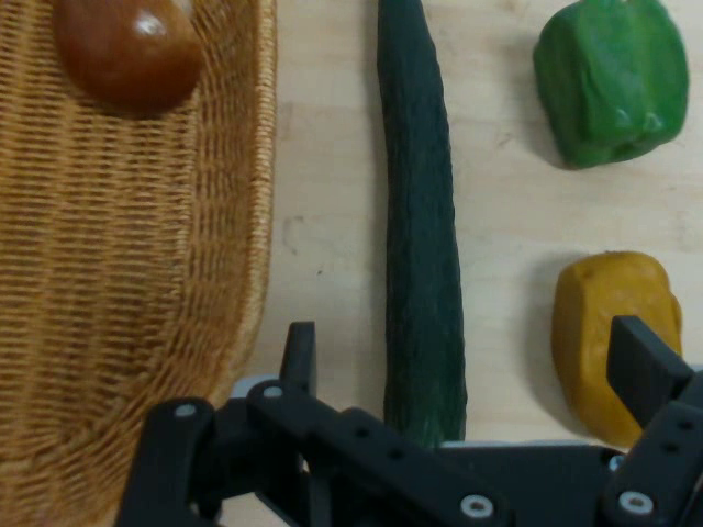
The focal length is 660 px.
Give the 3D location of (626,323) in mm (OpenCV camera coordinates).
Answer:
(72, 16, 175)

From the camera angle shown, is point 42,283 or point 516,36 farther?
point 516,36

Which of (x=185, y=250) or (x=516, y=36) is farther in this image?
(x=516, y=36)

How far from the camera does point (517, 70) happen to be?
1.302 ft

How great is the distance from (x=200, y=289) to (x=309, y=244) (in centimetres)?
6.2

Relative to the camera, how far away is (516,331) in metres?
0.350

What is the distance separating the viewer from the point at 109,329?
1.077 feet

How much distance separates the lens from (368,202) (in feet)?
1.200

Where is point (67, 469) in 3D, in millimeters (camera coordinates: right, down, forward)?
(-129, 94, 304)

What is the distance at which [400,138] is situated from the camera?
0.349 meters

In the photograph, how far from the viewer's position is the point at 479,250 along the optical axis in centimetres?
36.2

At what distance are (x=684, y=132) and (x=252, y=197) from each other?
0.872ft

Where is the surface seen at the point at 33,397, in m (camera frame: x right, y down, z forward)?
(-0.151, 0.064, 0.317)

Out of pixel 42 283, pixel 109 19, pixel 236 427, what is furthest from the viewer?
pixel 42 283

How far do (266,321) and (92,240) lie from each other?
9.8 cm

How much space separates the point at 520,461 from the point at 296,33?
13.16 inches

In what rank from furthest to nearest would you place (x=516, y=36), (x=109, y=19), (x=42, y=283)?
1. (x=516, y=36)
2. (x=42, y=283)
3. (x=109, y=19)

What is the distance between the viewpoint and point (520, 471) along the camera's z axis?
0.110 m

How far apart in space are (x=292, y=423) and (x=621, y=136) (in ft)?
0.891

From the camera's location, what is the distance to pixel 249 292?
0.269 m

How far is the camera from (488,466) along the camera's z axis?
11.2cm

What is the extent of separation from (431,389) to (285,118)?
0.575 ft
